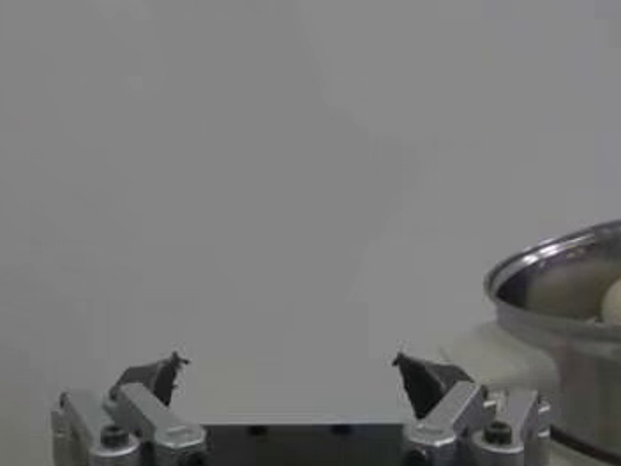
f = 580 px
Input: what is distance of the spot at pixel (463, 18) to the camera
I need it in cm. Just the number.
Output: 66.2
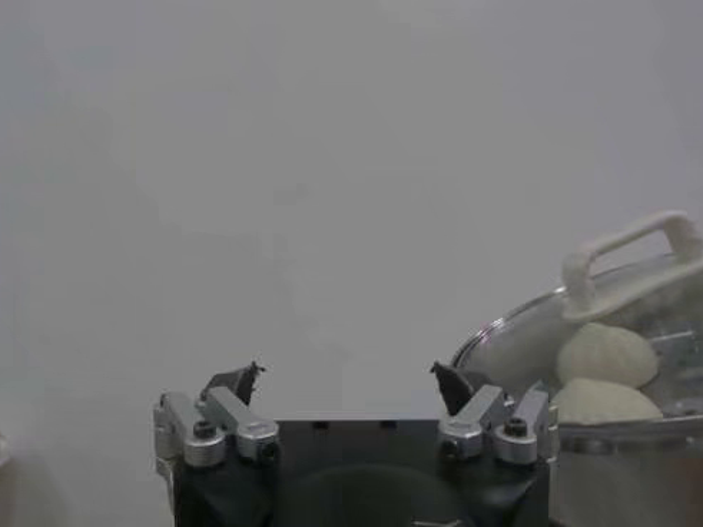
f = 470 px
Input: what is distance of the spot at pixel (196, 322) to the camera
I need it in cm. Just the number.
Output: 65.5
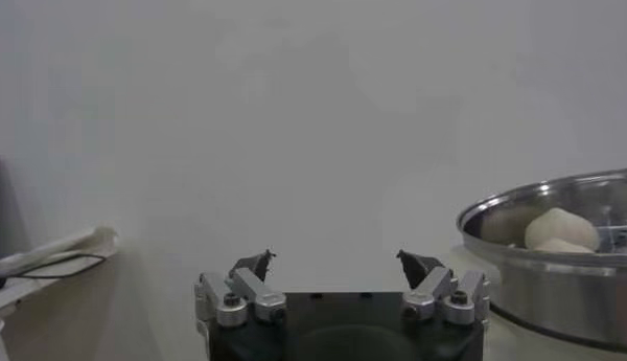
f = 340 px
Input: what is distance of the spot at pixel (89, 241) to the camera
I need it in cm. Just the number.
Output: 66.0
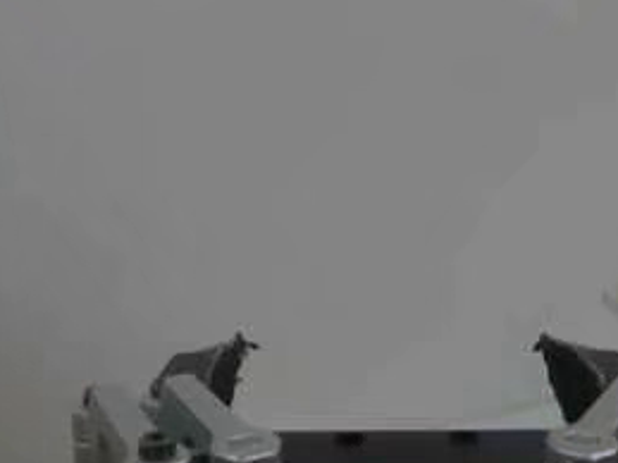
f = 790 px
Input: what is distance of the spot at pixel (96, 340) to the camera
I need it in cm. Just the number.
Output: 73.2
